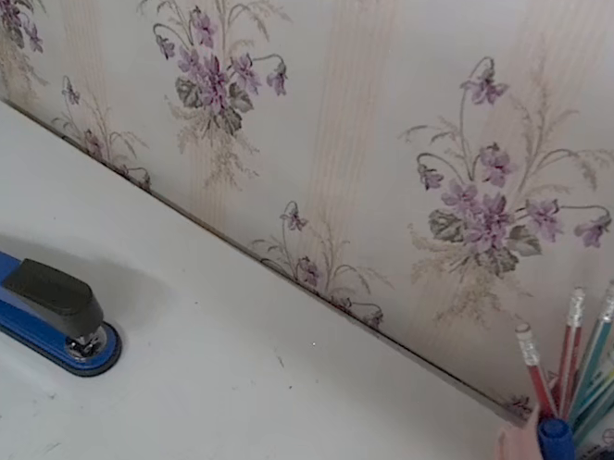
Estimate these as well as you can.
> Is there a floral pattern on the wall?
Yes, there is.
> What's the distance to the blue stapler near (24, 304) from the camera position?
40.2 centimeters
> Which one is closer up, the point at (489, 385) or the point at (92, 198)?
The point at (489, 385)
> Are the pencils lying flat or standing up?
The pencils are standing up in a holder.
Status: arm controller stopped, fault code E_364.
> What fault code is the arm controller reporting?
The arm controller is reporting fault code E_364.
> Estimate the distance from the camera to the point at (238, 78).
43.6 centimeters
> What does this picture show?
It shows a white surface with a blue and black stapler on the left and a pink holder of pencils on the right, against wallpaper with purple flowers.
